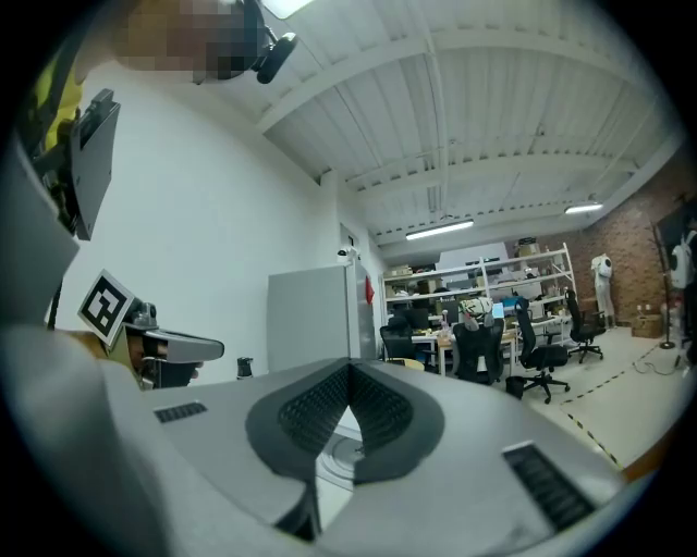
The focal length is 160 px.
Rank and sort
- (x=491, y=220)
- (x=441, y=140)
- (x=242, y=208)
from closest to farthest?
(x=242, y=208) → (x=441, y=140) → (x=491, y=220)

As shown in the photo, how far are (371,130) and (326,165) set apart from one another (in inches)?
27.00

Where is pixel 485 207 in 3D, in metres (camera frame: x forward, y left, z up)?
(2.475, -2.570, 1.323)

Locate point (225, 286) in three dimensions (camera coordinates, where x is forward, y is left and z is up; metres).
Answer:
(0.792, 0.690, -0.056)

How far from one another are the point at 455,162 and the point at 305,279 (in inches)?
89.14

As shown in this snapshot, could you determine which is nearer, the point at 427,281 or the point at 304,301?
the point at 304,301

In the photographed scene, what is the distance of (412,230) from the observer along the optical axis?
339.1cm

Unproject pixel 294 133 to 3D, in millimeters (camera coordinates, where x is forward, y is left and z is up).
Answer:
(1283, 548, 1427)

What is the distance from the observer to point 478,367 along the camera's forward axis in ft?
4.229

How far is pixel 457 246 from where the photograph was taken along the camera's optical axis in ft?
10.577

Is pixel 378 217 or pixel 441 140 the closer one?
pixel 441 140

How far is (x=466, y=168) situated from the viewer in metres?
1.584

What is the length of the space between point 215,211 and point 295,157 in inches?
50.85

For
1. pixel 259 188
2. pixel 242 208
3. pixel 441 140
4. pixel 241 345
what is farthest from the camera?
pixel 441 140

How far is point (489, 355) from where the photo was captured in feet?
4.174

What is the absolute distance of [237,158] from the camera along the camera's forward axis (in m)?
0.891

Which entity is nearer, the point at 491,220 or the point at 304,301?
the point at 304,301

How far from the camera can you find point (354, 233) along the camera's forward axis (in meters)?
1.962

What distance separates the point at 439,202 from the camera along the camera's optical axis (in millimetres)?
2479

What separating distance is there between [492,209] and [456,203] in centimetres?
92.6

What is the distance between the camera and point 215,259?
0.752 meters

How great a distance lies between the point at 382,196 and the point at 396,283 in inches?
76.51

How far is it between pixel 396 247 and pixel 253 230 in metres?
3.337
